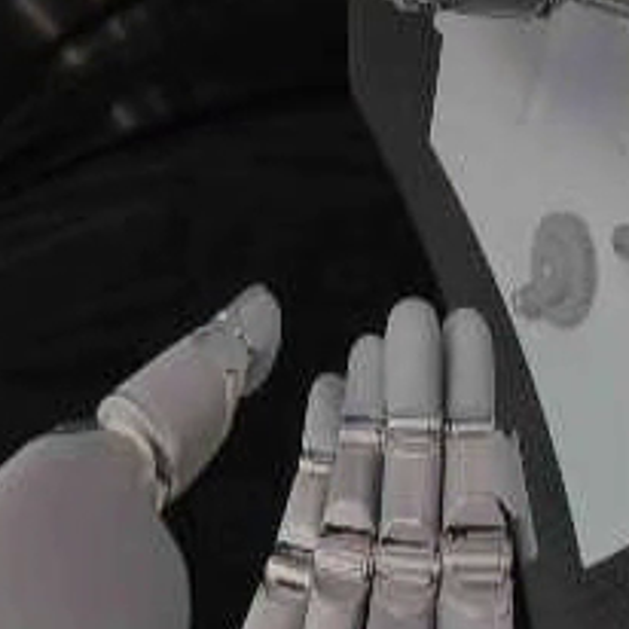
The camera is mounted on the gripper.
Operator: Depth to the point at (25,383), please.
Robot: 34.8 inches.
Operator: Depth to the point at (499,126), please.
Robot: 13.1 inches.
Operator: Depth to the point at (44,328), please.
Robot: 38.6 inches.
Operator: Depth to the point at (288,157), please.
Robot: 48.9 inches.
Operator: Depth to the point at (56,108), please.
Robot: 50.4 inches.
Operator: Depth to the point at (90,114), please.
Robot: 52.5 inches.
